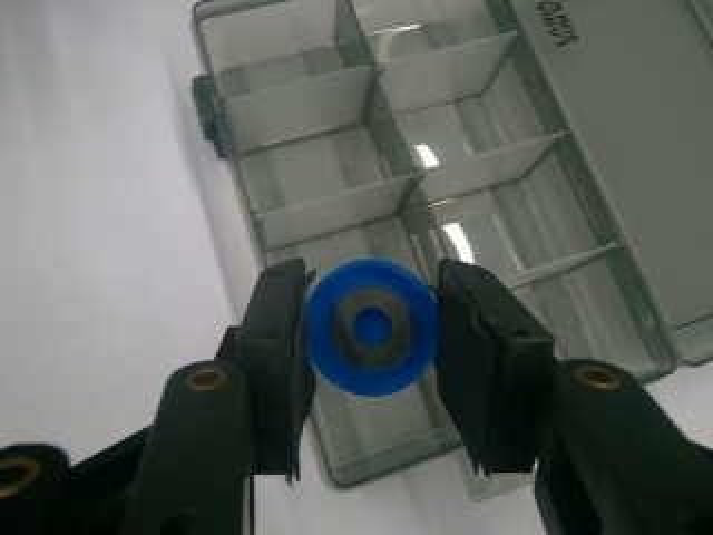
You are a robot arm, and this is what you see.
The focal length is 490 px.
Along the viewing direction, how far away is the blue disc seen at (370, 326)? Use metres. 0.092 m
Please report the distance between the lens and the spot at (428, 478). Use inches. 7.7 in
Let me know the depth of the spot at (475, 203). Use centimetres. 22.7 cm
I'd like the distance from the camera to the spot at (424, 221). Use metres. 0.217 m
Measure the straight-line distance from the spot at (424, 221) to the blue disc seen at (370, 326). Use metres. 0.132 m
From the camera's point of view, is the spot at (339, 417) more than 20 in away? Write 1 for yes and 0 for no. 0
